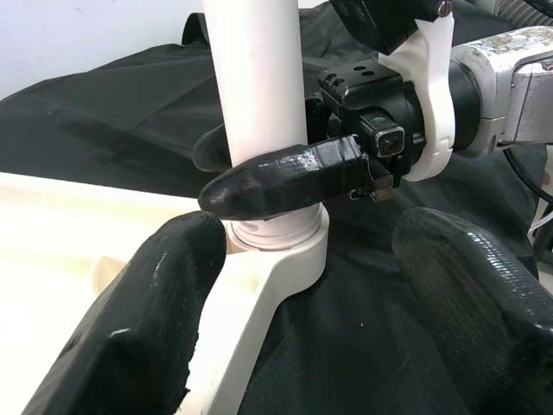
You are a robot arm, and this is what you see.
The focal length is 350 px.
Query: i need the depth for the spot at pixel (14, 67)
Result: 507 millimetres.
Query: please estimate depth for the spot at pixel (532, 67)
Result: 156 millimetres.
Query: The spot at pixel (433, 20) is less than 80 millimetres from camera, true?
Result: No.
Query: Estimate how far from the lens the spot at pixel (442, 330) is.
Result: 76 millimetres.
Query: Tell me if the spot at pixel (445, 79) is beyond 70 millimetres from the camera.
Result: Yes.
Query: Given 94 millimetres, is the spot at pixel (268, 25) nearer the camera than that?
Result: No.
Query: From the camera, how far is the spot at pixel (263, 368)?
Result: 171 millimetres.
